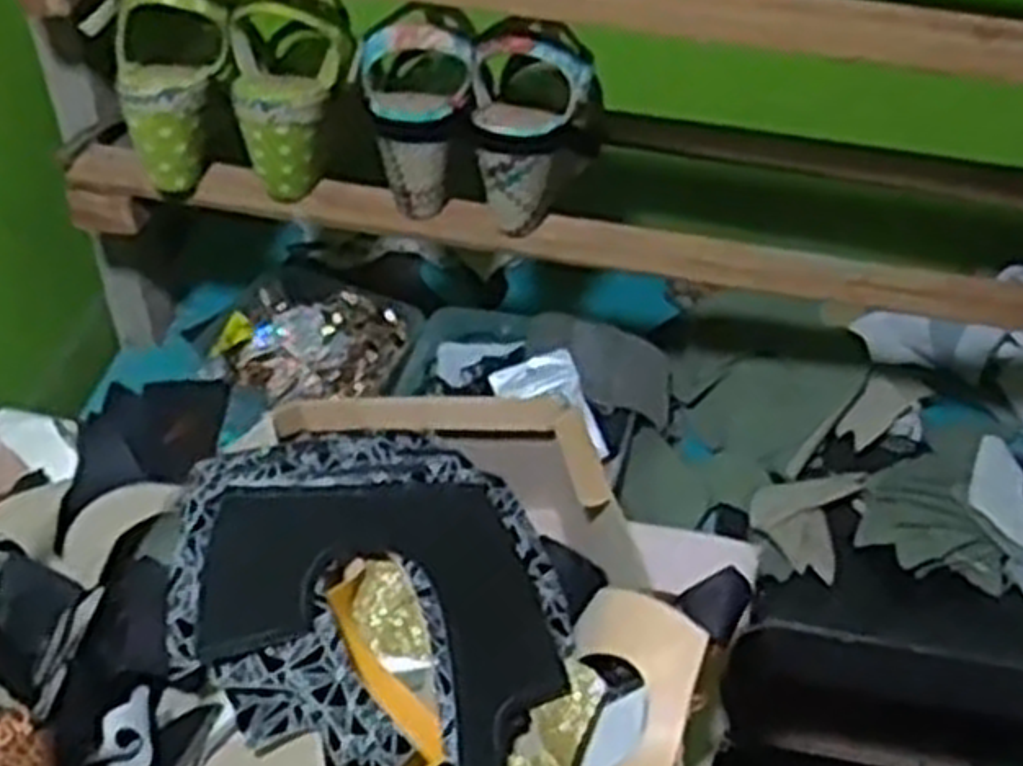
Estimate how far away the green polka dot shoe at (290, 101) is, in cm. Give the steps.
Edges: (319, 15), (272, 198)
Actual size parallel to the image plane ~ 13.4 cm
Apparent size = sqrt((319 - 272)**2 + (198 - 15)**2) = 189 px
Focal length ~ 1240 px
Depth = focal length * actual size / apparent size = 1240 * 13.4 / 189 = 87.9 cm
